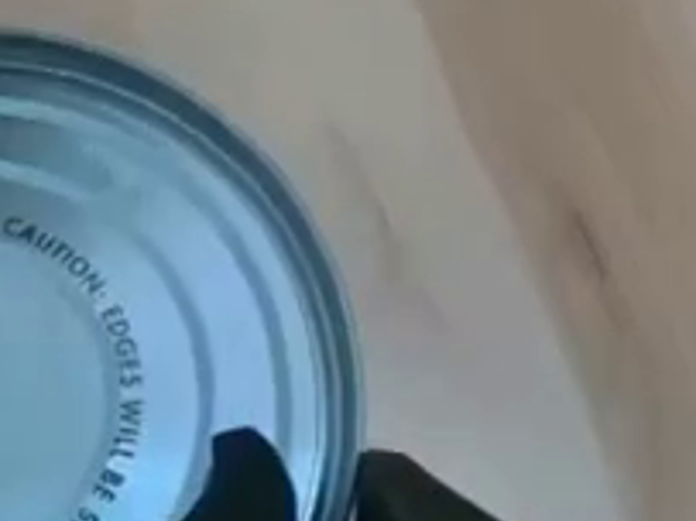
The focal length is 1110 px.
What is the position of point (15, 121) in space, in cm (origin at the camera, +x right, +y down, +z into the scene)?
(-3.6, -1.5, 11.6)

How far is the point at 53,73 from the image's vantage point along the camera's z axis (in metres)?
0.119

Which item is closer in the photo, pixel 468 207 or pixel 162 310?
pixel 162 310

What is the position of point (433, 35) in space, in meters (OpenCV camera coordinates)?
(0.012, -0.032, 0.164)

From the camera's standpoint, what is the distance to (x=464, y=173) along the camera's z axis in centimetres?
15.5

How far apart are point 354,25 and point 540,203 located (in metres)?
0.037

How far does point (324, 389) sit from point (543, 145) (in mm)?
64

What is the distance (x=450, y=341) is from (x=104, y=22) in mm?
66

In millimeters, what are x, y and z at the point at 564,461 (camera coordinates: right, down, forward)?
(26, 25, 141)

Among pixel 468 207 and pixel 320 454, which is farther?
pixel 468 207

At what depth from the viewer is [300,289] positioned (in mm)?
114

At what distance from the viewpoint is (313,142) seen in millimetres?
154

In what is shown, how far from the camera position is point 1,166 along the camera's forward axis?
0.374 ft

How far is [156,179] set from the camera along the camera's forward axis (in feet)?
0.378

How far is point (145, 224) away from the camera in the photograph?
0.372 feet

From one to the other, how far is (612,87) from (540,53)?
0.44 inches

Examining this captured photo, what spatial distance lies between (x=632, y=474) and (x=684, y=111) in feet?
0.177

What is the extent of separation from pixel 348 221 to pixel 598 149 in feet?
0.122

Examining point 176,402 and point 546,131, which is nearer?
point 176,402

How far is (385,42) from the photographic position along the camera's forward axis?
162 millimetres

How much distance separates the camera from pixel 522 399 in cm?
14.4
